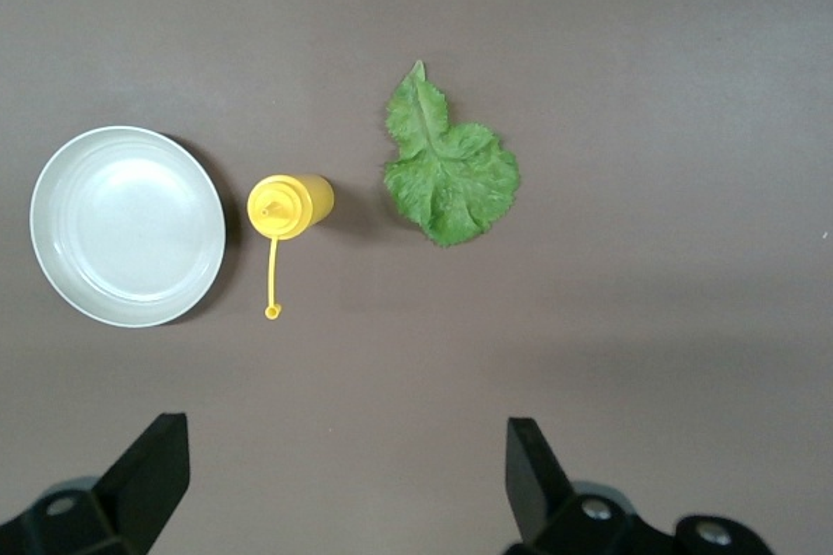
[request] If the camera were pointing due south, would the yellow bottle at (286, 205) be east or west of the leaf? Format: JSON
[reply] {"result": "east"}
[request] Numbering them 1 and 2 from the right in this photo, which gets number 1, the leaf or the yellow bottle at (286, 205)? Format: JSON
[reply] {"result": "the leaf"}
